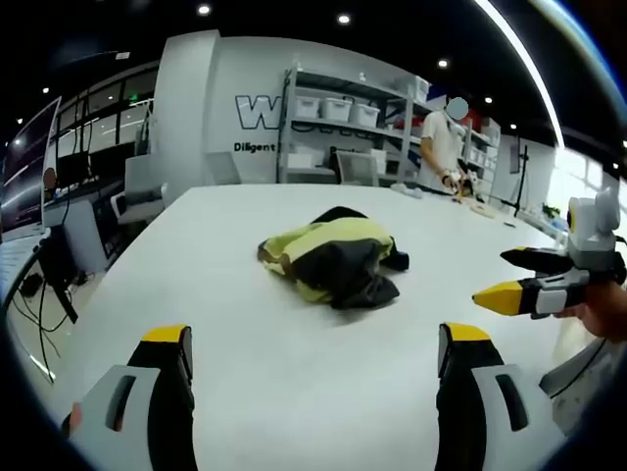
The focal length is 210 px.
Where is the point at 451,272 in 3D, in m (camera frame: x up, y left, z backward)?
(-0.082, -0.296, -0.390)

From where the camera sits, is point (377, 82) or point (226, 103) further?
point (377, 82)

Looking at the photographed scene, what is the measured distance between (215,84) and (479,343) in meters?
2.94

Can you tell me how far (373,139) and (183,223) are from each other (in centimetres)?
297.7

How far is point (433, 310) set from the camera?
0.28 meters

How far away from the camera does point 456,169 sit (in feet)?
4.72

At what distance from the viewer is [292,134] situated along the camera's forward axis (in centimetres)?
246.2

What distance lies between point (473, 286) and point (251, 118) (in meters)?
2.69

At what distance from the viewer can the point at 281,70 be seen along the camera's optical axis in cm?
202.9

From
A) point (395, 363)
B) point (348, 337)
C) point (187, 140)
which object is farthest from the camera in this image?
point (187, 140)

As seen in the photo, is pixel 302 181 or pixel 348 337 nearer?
pixel 348 337

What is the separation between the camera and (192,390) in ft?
0.45

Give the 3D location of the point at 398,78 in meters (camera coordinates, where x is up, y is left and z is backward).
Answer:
(2.412, -1.240, -2.374)

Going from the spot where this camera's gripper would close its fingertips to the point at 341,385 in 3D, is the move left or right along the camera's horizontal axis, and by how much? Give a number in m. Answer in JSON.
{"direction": "right", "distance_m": 0.027}

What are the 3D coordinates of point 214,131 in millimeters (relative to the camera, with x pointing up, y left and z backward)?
(1267, 1277, -2105)

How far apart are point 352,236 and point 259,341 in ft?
0.63

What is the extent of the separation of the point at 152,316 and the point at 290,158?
2015 millimetres

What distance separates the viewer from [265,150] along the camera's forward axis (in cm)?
243.4

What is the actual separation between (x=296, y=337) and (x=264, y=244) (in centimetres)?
20.5

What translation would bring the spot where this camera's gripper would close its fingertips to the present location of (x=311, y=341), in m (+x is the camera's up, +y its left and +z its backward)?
(-0.077, 0.006, -0.103)

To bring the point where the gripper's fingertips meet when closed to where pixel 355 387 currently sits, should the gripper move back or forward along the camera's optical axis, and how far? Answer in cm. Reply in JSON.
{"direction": "forward", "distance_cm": 4.8}

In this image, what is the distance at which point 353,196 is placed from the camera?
0.93 metres

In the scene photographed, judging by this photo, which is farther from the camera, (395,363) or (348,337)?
(348,337)

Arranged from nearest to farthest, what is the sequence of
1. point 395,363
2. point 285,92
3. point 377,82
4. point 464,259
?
1. point 395,363
2. point 464,259
3. point 285,92
4. point 377,82

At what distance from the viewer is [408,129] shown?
7.284 feet

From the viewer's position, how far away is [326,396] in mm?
160

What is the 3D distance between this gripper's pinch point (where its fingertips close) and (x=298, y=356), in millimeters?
120
